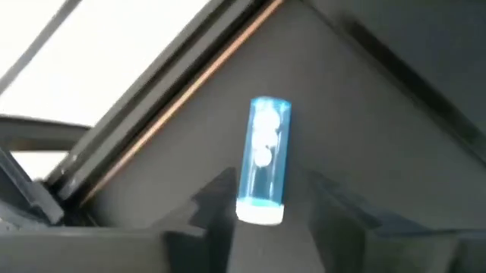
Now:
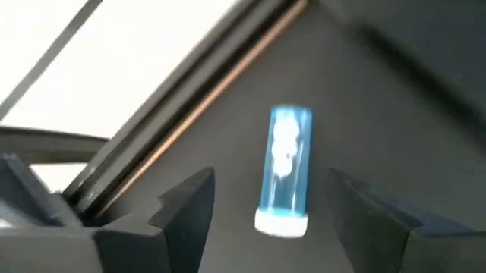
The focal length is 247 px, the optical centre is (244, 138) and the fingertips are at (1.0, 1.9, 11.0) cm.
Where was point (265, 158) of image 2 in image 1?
[245, 148]
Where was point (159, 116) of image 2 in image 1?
[145, 101]
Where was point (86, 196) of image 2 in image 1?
[68, 184]
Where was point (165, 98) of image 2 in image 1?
[150, 83]
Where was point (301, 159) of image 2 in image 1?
[279, 150]
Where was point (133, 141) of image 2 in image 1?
[115, 129]
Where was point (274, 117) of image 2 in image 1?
[254, 107]
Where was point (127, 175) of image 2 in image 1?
[110, 162]
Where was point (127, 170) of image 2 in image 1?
[110, 157]
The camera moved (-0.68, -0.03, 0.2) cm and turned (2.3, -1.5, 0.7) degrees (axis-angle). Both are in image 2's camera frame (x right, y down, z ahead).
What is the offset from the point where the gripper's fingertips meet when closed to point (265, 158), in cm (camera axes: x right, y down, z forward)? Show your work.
Match in image 1: (245, 148)
Lens distortion: small, but the parallax is too slight for a reliable depth
Depth ≈ 14.1 cm
Right of the camera = (x - centre x) × depth / focal length = (265 - 244) × 14.1 / 247 = 1.2 cm
Down from the camera = (y - centre y) × depth / focal length = (158 - 138) × 14.1 / 247 = 1.1 cm
Offset = (right, down, depth) - fingertips = (1.2, 1.1, 14.1) - (1.0, 1.9, 11.0) = (0.2, -0.8, 3.1) cm
If I closed now, would that point be between the fingertips? no
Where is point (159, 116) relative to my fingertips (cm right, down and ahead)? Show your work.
Match in image 1: (145, 101)
Lens distortion: small
With the camera's turn undone = (145, 101) rotated by (-2.3, 1.5, -0.7) degrees = (153, 113)
Shift in x = 153 - 159 = -6 px, too small to triangulate
Depth ≈ 14.6 cm
Right of the camera = (x - centre x) × depth / focal length = (159 - 244) × 14.6 / 247 = -5.0 cm
Down from the camera = (y - centre y) × depth / focal length = (116 - 138) × 14.6 / 247 = -1.3 cm
Offset = (right, down, depth) - fingertips = (-5.0, -1.3, 14.6) - (1.0, 1.9, 11.0) = (-6.0, -3.2, 3.6) cm
If I closed now, would that point be between the fingertips? no
